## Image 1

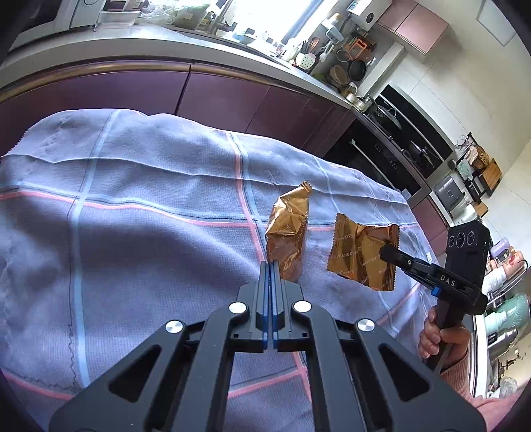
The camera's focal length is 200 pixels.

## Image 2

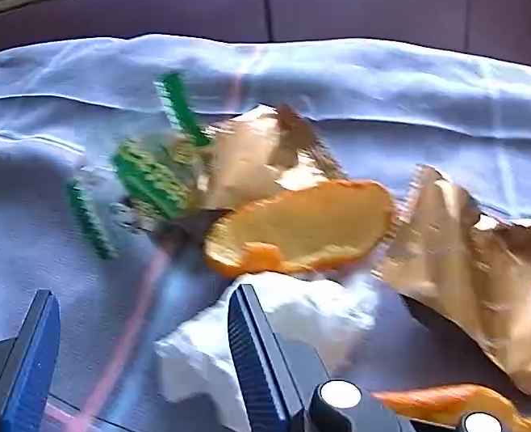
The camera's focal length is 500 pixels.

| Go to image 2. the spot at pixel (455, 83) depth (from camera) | 30.7 cm |
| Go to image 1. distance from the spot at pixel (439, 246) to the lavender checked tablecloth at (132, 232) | 188.1 cm |
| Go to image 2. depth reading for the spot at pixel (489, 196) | 24.9 cm |
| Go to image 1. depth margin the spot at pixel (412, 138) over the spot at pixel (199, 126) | 116.7 cm |
